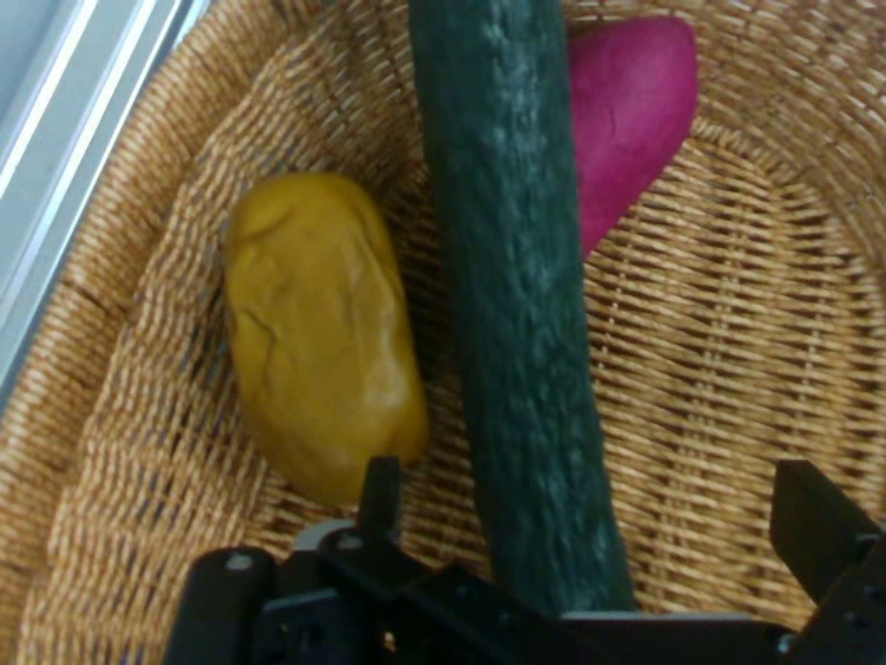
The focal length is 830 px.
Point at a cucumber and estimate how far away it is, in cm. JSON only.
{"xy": [519, 319], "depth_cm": 19.5}
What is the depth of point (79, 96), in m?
0.305
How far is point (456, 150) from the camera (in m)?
0.195
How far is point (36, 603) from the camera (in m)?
0.232
